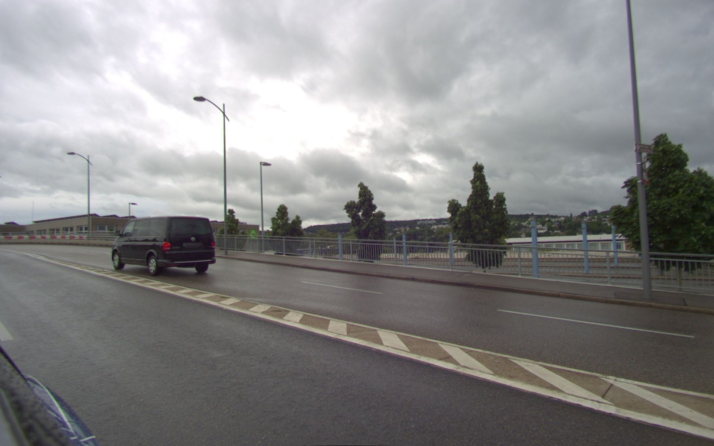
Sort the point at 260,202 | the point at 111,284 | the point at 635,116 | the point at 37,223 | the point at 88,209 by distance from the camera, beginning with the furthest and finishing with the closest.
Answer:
the point at 37,223, the point at 88,209, the point at 260,202, the point at 111,284, the point at 635,116

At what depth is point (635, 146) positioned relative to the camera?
29.8 ft

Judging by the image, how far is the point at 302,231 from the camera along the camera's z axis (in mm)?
22744

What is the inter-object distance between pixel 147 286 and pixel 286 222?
12770 mm

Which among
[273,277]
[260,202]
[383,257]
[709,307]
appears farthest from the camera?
[260,202]

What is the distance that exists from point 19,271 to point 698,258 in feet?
72.1

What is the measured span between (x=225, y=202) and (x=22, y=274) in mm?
10033

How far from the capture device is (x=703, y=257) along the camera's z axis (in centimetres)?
1033

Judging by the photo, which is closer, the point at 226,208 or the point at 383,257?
the point at 383,257

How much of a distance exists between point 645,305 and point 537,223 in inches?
682

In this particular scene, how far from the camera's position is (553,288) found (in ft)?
33.4

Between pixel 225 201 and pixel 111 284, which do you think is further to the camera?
pixel 225 201

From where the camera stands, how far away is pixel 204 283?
1041cm

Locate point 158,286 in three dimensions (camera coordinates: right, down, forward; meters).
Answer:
(-4.94, 1.61, 9.50)

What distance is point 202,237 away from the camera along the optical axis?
1140cm

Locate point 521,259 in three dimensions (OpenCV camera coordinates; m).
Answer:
(5.63, 1.24, 12.32)

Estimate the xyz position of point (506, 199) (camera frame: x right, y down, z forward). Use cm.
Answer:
(588, -82, 1404)

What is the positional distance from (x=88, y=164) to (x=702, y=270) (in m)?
45.0

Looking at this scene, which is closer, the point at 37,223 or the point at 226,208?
the point at 226,208

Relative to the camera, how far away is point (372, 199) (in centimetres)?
1786

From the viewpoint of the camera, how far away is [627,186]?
1154cm

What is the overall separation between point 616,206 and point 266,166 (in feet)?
65.3

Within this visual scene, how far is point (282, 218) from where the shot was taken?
73.1 feet
